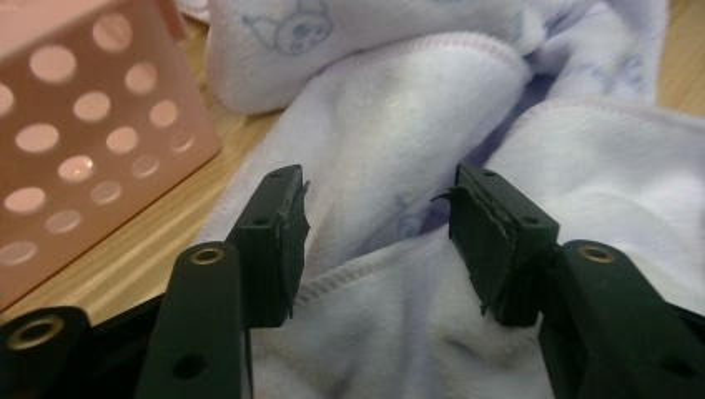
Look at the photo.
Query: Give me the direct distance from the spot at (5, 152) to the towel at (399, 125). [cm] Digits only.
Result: 10.5
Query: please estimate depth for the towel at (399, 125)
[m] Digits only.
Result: 0.113
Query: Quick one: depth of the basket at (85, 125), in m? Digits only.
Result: 0.100
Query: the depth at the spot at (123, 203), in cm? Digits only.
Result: 13.2
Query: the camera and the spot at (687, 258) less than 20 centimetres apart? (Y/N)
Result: Y
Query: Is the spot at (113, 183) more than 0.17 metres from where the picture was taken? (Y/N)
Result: N
